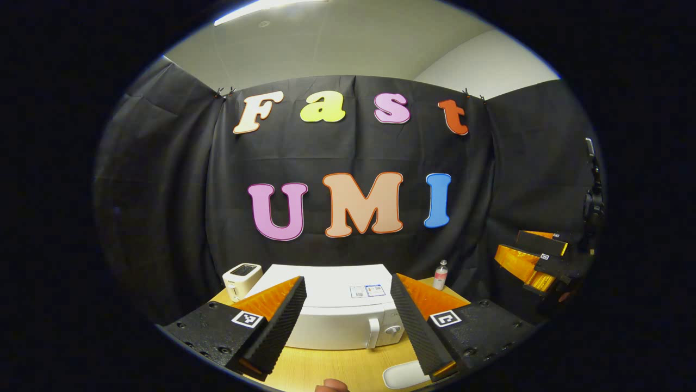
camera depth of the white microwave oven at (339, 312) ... 28.8 cm.
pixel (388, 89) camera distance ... 77.1 cm.
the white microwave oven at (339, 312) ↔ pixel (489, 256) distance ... 82.8 cm.
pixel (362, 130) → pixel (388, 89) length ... 37.7 cm.
